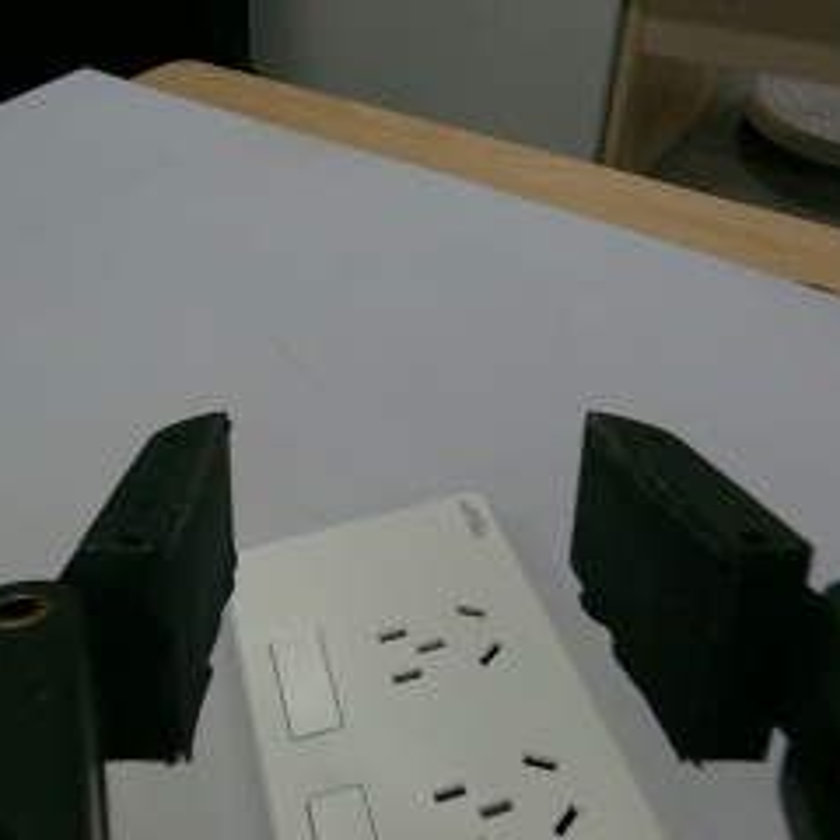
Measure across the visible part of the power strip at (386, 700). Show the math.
Real size ≈ 8.4 cm
Endpoints: (253, 727), (569, 664)
Size in pixels = √((569 - 253)² + (727 - 664)²) = 322 px
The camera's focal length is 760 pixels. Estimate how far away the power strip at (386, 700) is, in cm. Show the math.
Distance = focal length × real size / size in pixels = 760 × 8.4 / 322 = 19.8 cm
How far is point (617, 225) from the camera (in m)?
0.393
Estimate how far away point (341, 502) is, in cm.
27.5
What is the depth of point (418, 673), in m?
0.202
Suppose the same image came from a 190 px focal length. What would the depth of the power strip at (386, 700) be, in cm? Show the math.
Distance = focal length × real size / size in pixels = 190 × 8.4 / 322 = 5.0 cm
